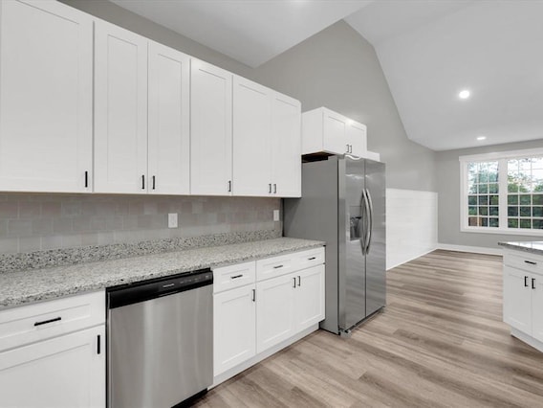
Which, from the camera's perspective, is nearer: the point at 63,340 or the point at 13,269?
the point at 63,340

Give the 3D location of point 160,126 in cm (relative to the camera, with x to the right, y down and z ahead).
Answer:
(-79, -55, 202)

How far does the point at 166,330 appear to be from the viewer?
1.73m

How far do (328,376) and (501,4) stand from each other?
528 cm

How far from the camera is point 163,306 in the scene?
5.61 ft

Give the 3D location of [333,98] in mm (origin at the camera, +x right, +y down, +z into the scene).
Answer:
(950, -1621, 4291)

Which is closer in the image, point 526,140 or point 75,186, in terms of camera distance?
point 75,186

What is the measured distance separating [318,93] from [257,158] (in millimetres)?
1948

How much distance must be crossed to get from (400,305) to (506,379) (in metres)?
1.57

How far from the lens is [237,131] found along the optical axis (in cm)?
251

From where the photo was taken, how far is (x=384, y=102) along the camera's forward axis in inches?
222

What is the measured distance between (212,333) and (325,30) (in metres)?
4.26

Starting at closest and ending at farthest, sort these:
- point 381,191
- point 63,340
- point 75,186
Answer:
point 63,340 → point 75,186 → point 381,191

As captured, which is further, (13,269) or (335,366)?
(335,366)

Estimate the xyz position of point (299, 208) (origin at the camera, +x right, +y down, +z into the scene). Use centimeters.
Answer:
(33, 5, 322)

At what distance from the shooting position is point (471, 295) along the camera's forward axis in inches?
159

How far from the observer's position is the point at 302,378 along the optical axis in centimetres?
217

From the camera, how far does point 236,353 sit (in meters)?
2.15

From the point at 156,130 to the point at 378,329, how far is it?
9.43 ft

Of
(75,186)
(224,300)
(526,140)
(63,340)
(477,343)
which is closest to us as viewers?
(63,340)

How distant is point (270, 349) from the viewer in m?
2.50

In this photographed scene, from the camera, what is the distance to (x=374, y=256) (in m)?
3.27

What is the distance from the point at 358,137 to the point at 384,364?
8.66 ft
